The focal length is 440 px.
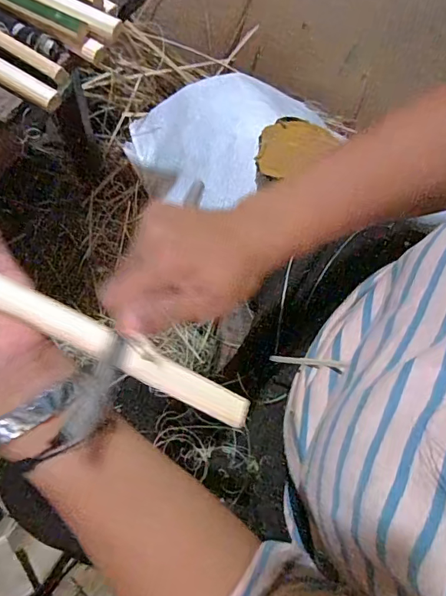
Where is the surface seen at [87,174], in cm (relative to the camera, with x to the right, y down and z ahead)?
(-24.7, -21.6, 77.0)

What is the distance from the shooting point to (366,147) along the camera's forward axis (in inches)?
13.96

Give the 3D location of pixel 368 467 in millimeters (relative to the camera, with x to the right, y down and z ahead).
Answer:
(70, 85, 224)

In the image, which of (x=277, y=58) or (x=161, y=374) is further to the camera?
(x=277, y=58)

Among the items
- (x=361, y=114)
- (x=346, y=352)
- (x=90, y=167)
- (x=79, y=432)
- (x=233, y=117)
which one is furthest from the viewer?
(x=361, y=114)

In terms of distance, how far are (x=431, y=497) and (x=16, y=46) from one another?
1.450 feet

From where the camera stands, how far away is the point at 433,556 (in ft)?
0.581

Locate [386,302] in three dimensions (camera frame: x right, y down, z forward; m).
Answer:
(0.107, 0.004, 0.310)

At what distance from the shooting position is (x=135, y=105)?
30.33 inches

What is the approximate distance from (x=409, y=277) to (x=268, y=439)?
0.200m

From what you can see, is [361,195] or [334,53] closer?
[361,195]

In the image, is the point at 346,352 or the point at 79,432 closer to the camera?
the point at 79,432

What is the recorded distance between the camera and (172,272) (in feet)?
0.856

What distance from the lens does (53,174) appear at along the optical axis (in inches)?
29.32

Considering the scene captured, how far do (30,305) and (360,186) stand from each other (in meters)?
0.259

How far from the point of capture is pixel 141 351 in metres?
0.258

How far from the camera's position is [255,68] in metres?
0.834

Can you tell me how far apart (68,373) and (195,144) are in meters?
0.525

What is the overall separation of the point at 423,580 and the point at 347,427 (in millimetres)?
88

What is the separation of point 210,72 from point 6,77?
18.57 inches

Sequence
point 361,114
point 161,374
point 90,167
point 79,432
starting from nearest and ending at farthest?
point 79,432
point 161,374
point 90,167
point 361,114

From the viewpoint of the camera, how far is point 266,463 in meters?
0.397

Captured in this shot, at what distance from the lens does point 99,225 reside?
72.2cm
